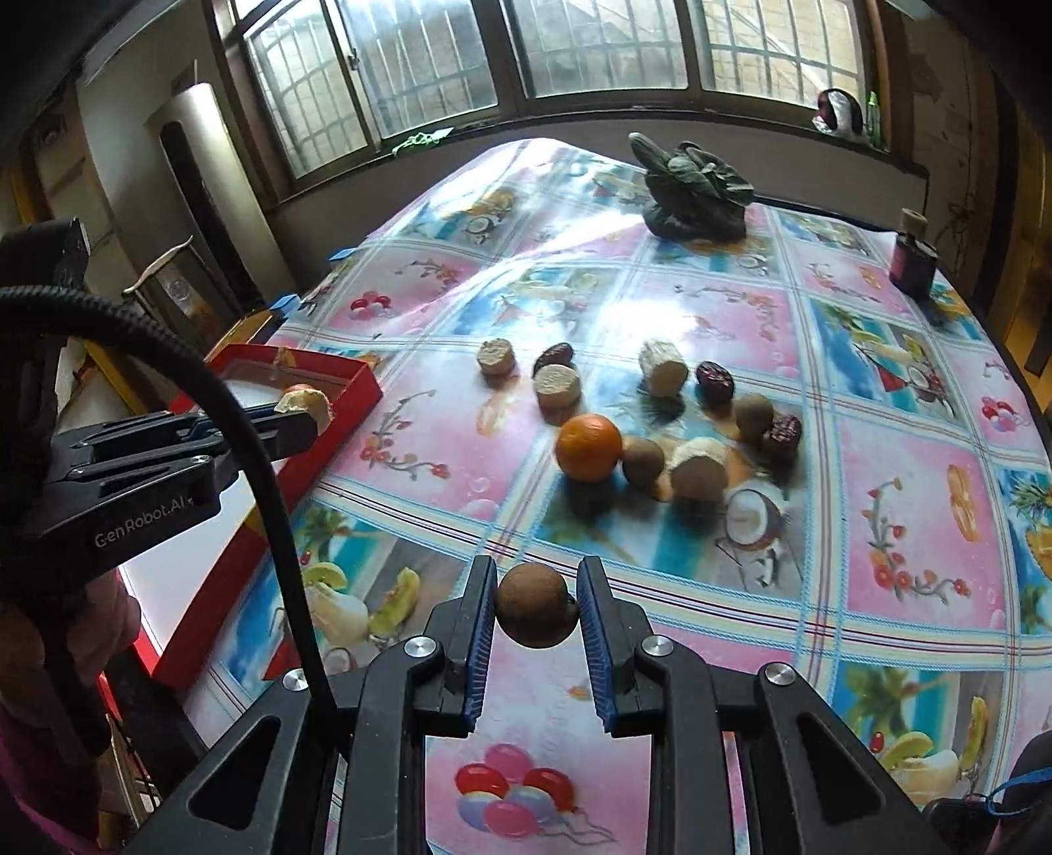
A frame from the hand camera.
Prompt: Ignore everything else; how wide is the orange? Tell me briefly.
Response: Around 1.2 inches across.

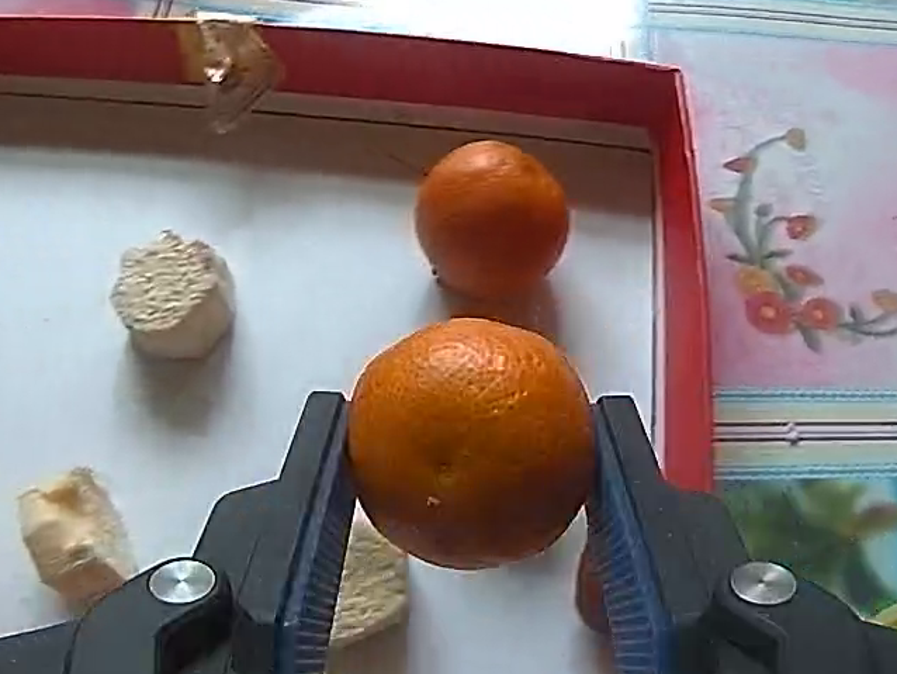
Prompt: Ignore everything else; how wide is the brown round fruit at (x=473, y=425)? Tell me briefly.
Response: Around 1.2 inches across.

